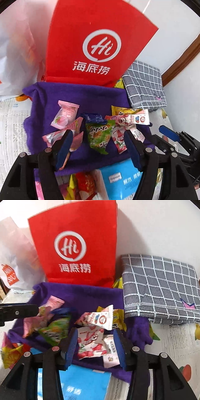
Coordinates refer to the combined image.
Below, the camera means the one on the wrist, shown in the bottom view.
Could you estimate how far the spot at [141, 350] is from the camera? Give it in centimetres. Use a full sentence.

In this image, the depth of the spot at [141, 350] is roughly 7.0 cm.

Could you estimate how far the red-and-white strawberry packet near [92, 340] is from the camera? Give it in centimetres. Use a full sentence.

In this image, the depth of the red-and-white strawberry packet near [92, 340] is roughly 18.1 cm.

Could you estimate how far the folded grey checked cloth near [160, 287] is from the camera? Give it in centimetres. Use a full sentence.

In this image, the depth of the folded grey checked cloth near [160, 287] is roughly 24.8 cm.

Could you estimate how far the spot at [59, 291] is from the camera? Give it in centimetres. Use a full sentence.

In this image, the depth of the spot at [59, 291] is roughly 29.9 cm.

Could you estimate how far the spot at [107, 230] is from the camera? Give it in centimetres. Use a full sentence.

In this image, the depth of the spot at [107, 230] is roughly 17.2 cm.

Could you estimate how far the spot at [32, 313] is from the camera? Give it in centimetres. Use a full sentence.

In this image, the depth of the spot at [32, 313] is roughly 11.9 cm.

